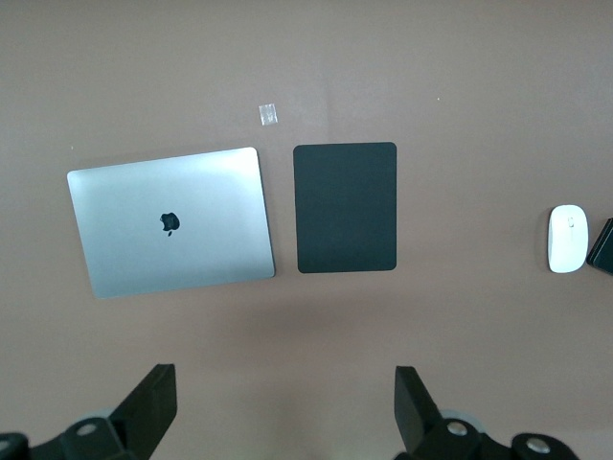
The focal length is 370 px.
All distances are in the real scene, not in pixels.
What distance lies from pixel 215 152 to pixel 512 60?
47.8cm

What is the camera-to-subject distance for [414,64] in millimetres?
562

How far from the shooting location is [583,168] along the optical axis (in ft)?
1.94

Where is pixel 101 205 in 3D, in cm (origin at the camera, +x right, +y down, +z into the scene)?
(-33.0, -4.5, 58.5)

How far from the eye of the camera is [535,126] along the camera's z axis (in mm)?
579

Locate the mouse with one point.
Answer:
(567,241)

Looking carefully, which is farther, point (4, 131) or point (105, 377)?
point (105, 377)

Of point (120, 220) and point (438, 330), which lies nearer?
point (120, 220)

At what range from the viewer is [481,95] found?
0.57m

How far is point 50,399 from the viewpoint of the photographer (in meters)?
0.65

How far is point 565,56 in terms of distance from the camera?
561 mm

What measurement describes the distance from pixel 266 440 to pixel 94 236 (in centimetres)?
46.4

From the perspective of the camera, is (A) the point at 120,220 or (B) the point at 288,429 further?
(B) the point at 288,429

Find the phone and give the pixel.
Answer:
[603,248]

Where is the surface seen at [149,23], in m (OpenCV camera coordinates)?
(-0.239, -0.315, 0.551)

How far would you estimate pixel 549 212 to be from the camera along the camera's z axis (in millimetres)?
603

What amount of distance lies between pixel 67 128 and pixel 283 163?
341 mm

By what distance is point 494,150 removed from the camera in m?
0.58

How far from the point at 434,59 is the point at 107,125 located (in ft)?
1.69
